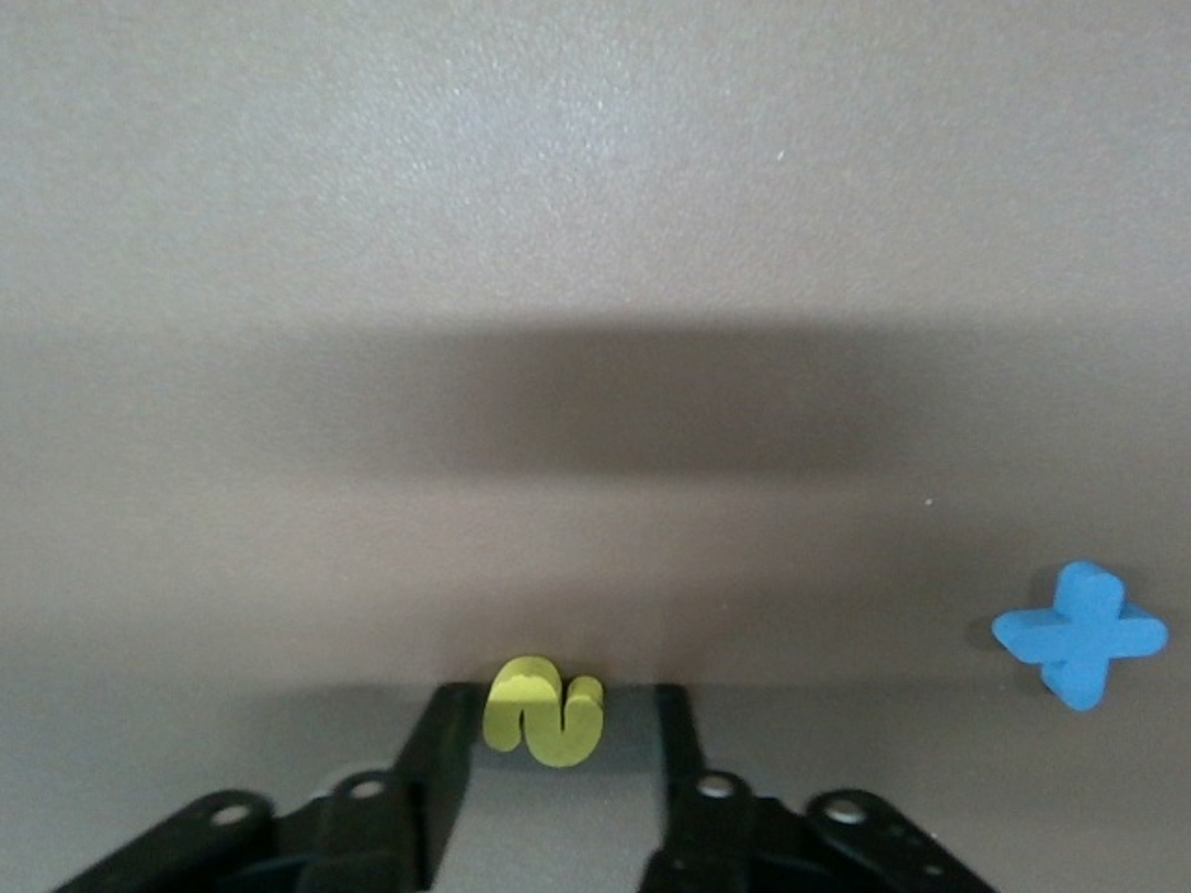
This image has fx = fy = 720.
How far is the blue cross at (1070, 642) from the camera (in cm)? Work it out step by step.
Real span ≈ 2.5 cm
Opposite edges: (1041, 673), (1125, 586)
Span in the image = √((1125 − 1041)² + (673 − 586)²) = 121 px
Distance = focal length × real span / span in the image = 720 × 2.5 / 121 = 14.9 cm
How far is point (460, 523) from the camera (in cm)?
14.5
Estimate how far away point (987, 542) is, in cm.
14.4
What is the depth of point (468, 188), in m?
0.129
